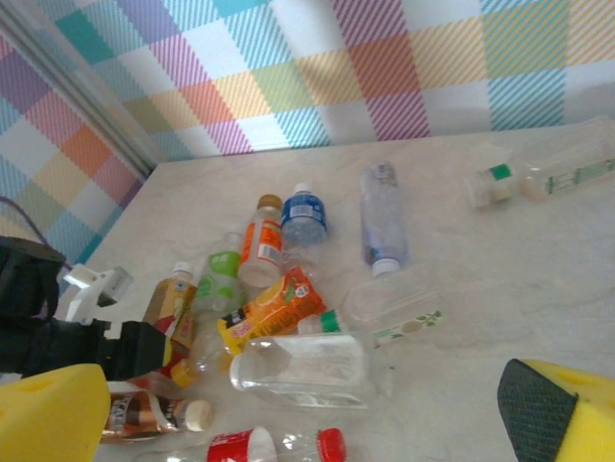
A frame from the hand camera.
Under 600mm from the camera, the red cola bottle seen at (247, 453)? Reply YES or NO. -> YES
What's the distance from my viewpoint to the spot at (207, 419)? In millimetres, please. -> 448
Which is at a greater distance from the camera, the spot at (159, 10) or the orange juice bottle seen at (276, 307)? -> spot at (159, 10)
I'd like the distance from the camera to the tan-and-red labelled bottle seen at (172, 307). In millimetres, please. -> 527
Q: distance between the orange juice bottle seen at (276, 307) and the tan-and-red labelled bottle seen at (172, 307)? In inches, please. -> 6.4
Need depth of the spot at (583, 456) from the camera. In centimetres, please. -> 6.8
